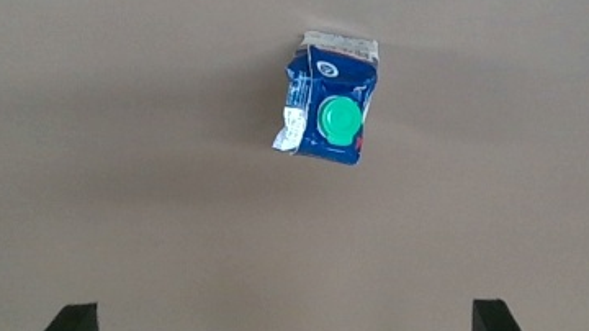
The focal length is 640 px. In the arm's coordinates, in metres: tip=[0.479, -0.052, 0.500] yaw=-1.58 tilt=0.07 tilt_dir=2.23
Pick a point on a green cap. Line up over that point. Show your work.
Green cap: at (341, 118)
Spot straight below the gripper: (331, 98)
Offset right in the picture ≈ 0.007 m
Offset up in the picture ≈ -0.015 m
Picture right, in the arm's axes = (cos(yaw), sin(yaw)) = (cos(-1.58), sin(-1.58)) = (-0.009, -1.000)
Picture up, in the arm's axes = (-sin(yaw), cos(yaw)) = (1.000, -0.009)
Move = offset right * picture right + offset up * picture up = 0.007 * (-0.009, -1.000) + (-0.015) * (1.000, -0.009) = (-0.015, -0.007) m
Target = tip + move = (0.479, -0.052) + (-0.015, -0.007) = (0.464, -0.059) m
Length of the move = sqrt((-0.015)^2 + (-0.007)^2) = 0.017 m
Already lined up (within 0.02 m)? 0.017 < 0.02, so yes
